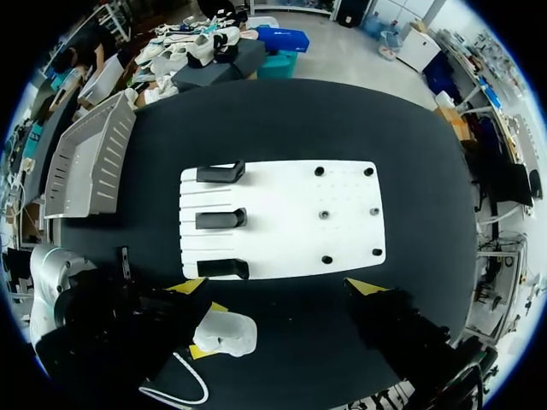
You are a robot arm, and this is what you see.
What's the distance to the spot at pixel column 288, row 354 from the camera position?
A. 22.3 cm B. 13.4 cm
A

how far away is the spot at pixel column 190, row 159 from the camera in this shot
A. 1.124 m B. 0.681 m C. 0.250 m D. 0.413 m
C

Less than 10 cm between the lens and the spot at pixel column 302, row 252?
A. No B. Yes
A

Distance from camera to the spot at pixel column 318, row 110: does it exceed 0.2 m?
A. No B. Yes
B

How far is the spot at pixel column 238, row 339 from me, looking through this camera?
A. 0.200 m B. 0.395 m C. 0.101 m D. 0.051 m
C

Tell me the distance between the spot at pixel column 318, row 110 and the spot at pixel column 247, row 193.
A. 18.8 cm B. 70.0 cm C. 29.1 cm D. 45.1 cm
A

